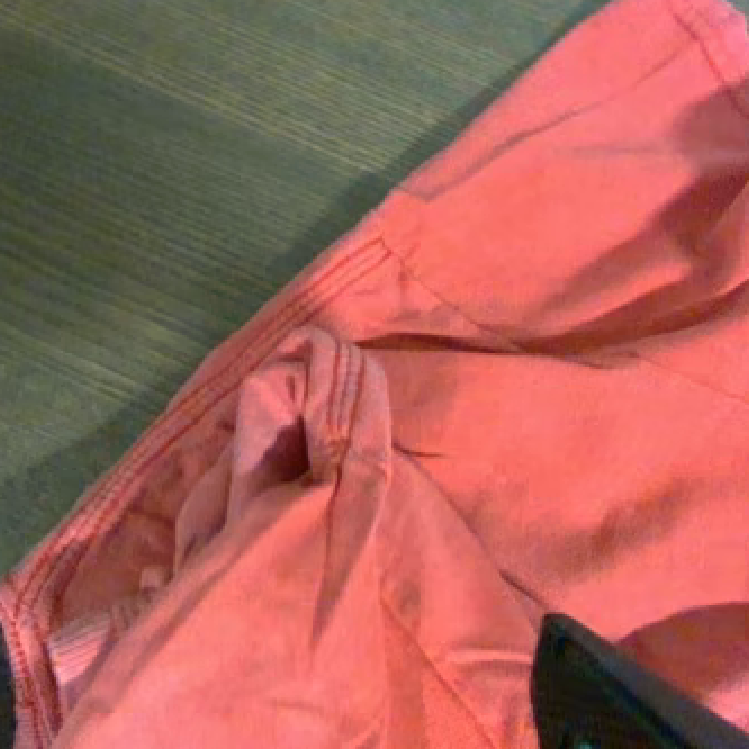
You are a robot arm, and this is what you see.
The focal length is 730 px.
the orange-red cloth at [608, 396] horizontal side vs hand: right
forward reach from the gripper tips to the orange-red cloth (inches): 5.4
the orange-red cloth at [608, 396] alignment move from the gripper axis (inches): right by 4.1 and down by 1.1
